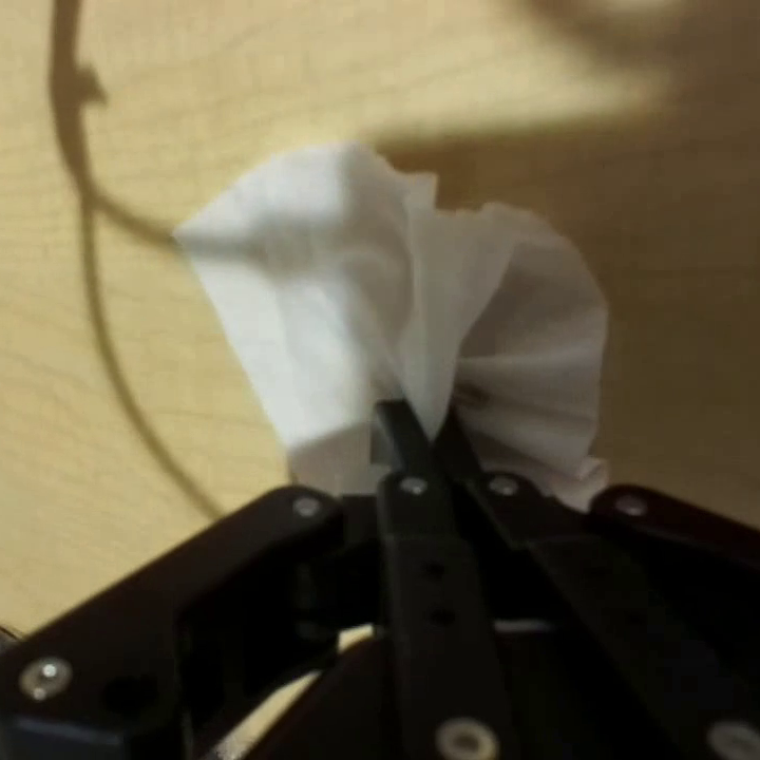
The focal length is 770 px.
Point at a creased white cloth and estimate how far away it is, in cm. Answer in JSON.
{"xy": [390, 299], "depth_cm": 15.4}
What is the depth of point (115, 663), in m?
0.088
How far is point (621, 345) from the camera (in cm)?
14.2
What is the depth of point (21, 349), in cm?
25.5
